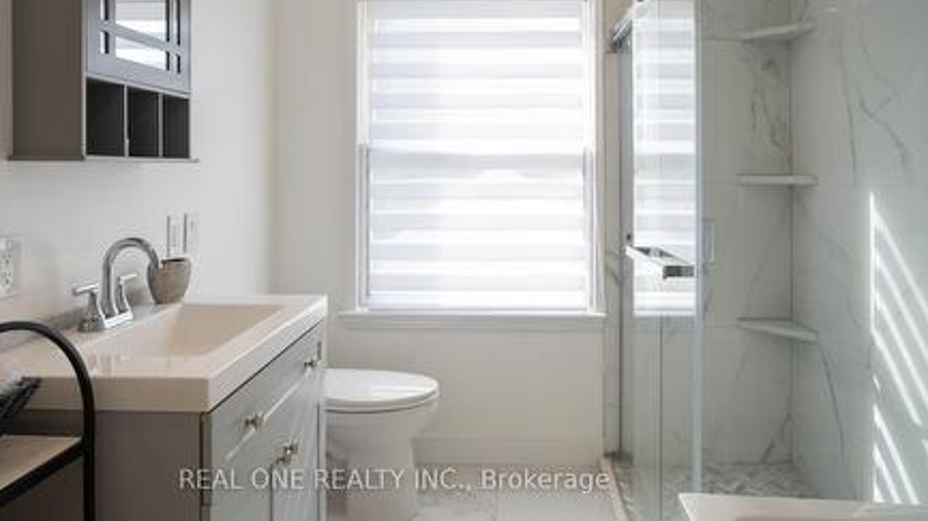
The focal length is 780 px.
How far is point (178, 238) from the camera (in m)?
2.248
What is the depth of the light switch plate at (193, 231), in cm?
239.6
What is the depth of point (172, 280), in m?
2.012
